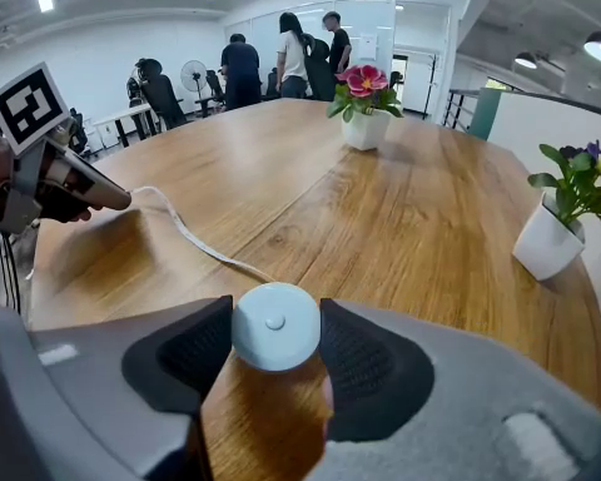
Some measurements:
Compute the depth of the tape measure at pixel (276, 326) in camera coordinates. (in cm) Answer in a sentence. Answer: The tape measure at pixel (276, 326) is at a depth of 9.7 centimetres.
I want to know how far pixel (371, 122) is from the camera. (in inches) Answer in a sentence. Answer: The z-distance from the camera to pixel (371, 122) is 10.6 inches.
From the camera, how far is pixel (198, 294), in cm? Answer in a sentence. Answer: The z-distance from the camera to pixel (198, 294) is 13.1 centimetres.
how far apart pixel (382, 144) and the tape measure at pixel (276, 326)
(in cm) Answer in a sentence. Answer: The vector from pixel (382, 144) to the tape measure at pixel (276, 326) has a length of 38.9 centimetres.
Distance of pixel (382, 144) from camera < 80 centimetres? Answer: Yes
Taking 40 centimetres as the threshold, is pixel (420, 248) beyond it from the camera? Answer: No
